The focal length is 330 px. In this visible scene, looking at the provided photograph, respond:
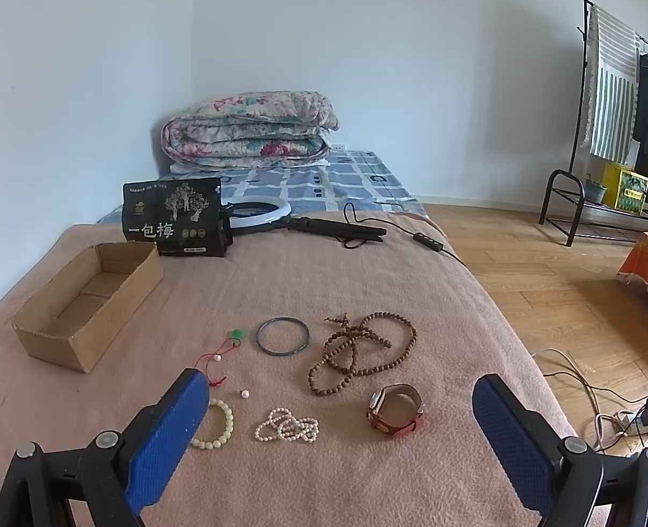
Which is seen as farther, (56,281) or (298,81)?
(298,81)

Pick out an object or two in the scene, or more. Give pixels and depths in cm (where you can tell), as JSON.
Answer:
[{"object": "pale bead bracelet", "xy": [217, 424]}, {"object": "green pendant", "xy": [222, 351], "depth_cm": 39.8}, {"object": "folded floral quilt", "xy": [249, 129], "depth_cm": 127.4}, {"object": "ring light", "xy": [259, 215]}, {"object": "red strap", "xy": [395, 409], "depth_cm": 32.4}, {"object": "long brown bead strand", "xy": [361, 349]}]

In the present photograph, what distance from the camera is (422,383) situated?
1.170 ft

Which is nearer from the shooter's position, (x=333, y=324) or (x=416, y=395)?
(x=416, y=395)

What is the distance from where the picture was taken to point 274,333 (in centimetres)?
43.3

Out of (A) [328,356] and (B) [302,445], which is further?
(A) [328,356]

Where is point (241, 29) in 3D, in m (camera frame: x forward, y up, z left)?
(1.428, 1.272, 0.459)

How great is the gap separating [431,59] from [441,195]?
84.4 cm

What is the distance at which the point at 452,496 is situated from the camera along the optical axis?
0.23 metres

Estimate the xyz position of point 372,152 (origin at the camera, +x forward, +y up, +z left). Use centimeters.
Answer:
(172.5, 60.8, -25.9)

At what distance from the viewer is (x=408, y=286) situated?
0.54 metres

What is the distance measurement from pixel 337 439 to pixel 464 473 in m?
0.13

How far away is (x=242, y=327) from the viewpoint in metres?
0.44

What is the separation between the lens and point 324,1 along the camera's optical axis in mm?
1370

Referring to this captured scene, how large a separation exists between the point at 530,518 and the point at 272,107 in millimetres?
1394

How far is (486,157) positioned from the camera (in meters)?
1.82

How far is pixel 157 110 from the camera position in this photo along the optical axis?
1.23 metres

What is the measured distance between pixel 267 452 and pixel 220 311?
24.4cm
